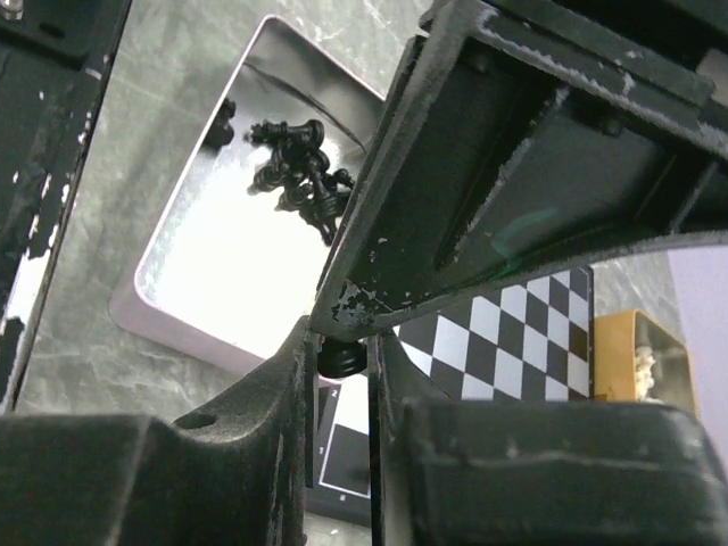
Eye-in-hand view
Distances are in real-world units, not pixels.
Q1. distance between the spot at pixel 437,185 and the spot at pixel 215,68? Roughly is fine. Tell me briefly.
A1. Straight line: 26 centimetres.

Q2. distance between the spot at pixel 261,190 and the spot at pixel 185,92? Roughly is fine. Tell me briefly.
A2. Straight line: 7 centimetres.

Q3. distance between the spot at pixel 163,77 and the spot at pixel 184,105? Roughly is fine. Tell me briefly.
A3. Straight line: 2 centimetres.

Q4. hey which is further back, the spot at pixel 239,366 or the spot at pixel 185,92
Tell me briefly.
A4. The spot at pixel 185,92 is more distant.

